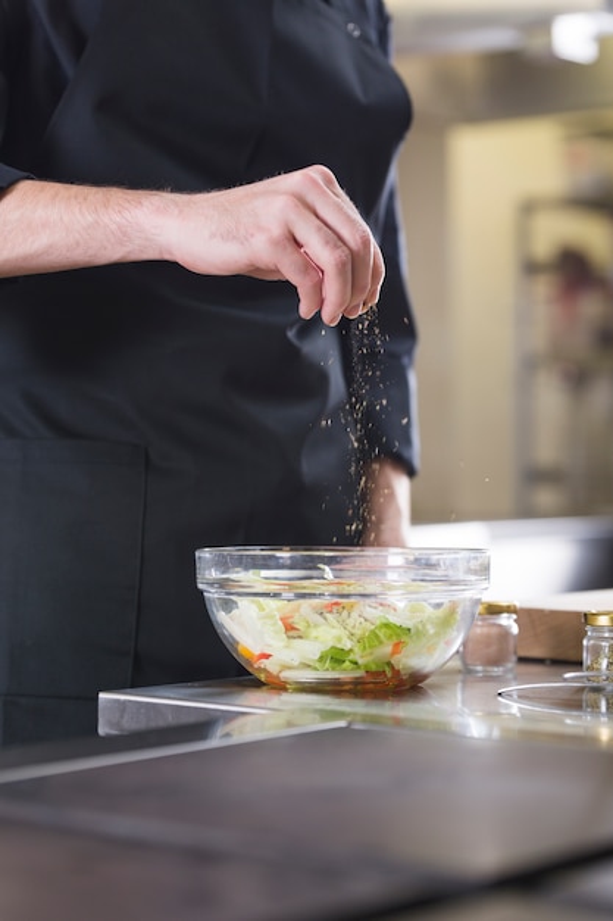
- The point at <227, 787> from the glass bowl near <343, 612>, distance? Tell me briefly.
- Estimated: 0.43 m.
- How far do you reckon the glass jar near <491, 640> is from the point at <440, 779>? Answer in a sentence.
- I'd say 0.55 m.
- how far away is the glass bowl near <343, 612> from the camera in this shot
Answer in a sentence.
- The depth is 1.98 m.
- Which lies at the greater depth: the point at <440, 779> or the point at <166, 166>? Answer in a sentence.
- The point at <166, 166>, it's more distant.
- How far is the glass jar near <491, 640> from where the picture was taken? Answer in a sentence.
- It's about 2.13 m away.
- Range to the point at <163, 571>? Answer in a sentence.
- The depth is 2.24 m.
